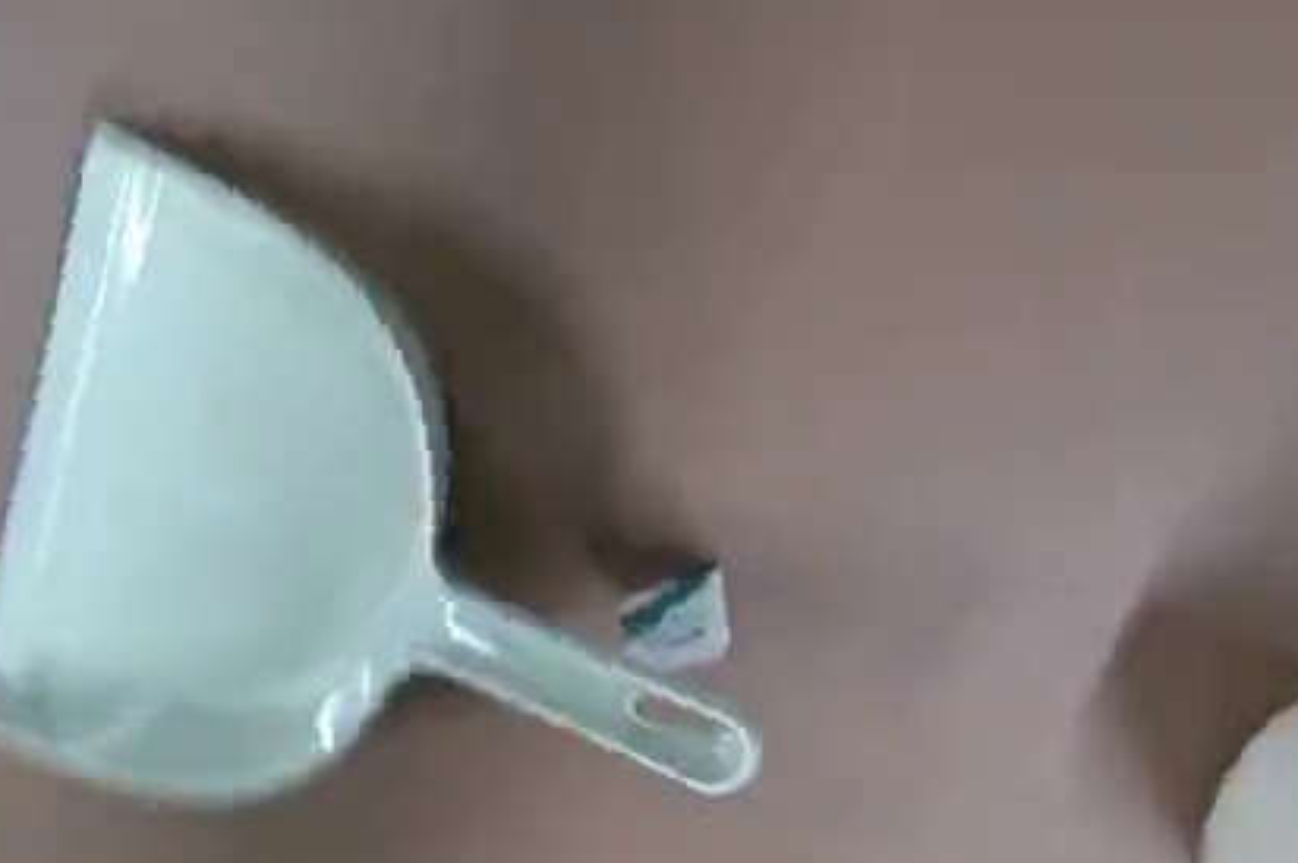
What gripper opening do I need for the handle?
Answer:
2.9 centimeters.
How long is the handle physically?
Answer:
12.5 centimeters.
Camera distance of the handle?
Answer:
43.7 centimeters.
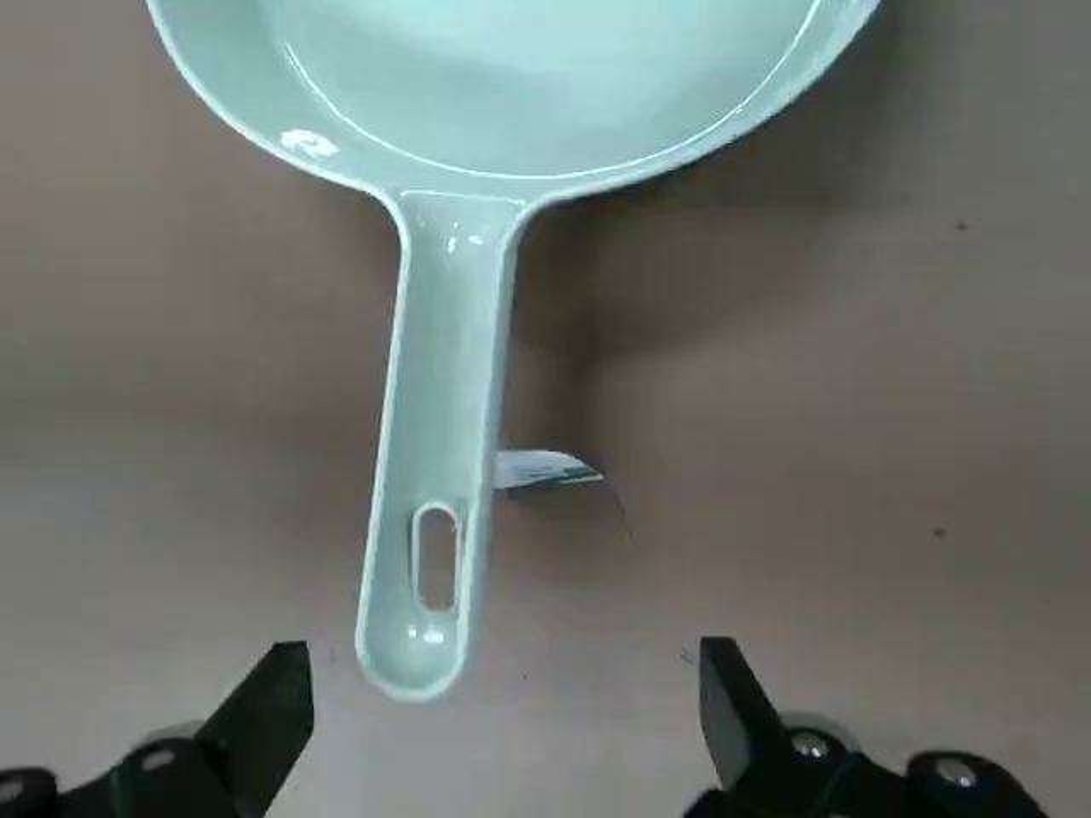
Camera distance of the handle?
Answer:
16.9 centimeters.
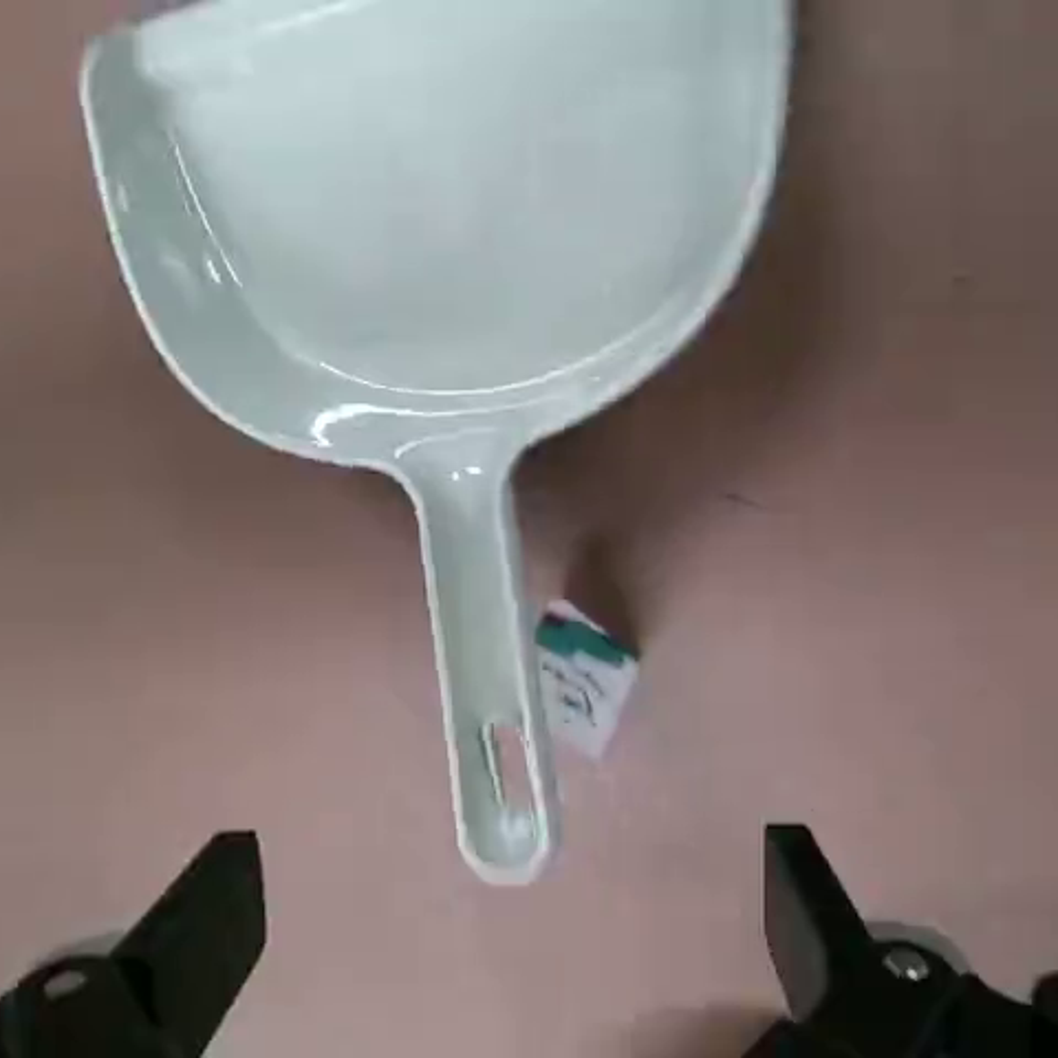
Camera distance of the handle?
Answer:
26.7 centimeters.
